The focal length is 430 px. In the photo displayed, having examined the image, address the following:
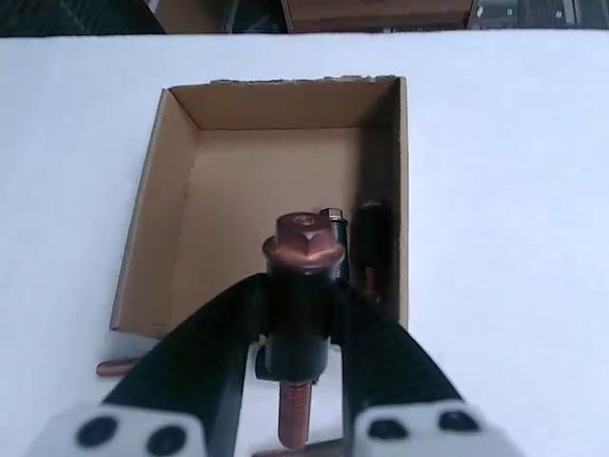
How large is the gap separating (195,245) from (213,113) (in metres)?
0.091

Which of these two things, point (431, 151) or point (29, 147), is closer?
point (431, 151)

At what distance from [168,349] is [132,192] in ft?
0.801

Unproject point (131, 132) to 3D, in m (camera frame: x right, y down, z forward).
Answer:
(-0.142, -0.075, 0.336)

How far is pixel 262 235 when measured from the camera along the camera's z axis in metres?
0.283

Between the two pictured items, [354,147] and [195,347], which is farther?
[354,147]

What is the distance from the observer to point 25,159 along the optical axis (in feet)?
1.125

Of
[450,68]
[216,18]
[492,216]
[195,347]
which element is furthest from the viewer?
[216,18]

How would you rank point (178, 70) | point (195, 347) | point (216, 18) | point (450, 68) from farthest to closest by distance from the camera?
point (216, 18)
point (178, 70)
point (450, 68)
point (195, 347)

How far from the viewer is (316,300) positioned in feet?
0.408

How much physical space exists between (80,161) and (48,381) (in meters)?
0.161

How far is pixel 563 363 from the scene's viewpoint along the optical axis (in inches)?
9.04

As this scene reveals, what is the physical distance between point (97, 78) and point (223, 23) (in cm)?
102.3

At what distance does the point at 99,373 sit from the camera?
10.27 inches

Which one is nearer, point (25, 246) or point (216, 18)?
point (25, 246)

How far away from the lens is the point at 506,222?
0.262m

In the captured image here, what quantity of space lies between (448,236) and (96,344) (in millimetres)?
233

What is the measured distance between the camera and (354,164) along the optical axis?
0.291m

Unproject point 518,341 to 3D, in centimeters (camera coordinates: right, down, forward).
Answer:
(11.3, 6.2, 23.7)

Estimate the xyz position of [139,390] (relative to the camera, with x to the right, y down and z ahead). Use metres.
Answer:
(-0.034, 0.032, 0.085)

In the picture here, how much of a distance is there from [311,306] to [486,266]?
0.545 feet

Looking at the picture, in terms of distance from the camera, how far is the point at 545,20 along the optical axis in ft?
3.613

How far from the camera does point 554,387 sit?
22.6cm
